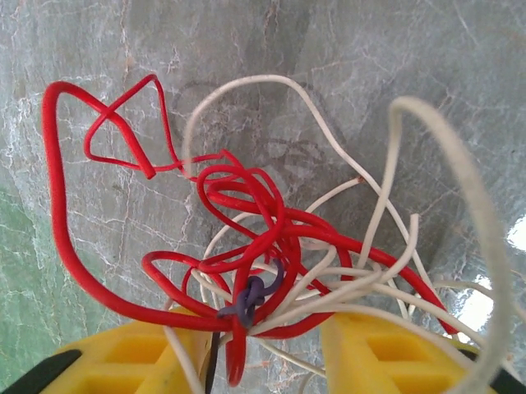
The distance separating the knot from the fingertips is 2 centimetres.
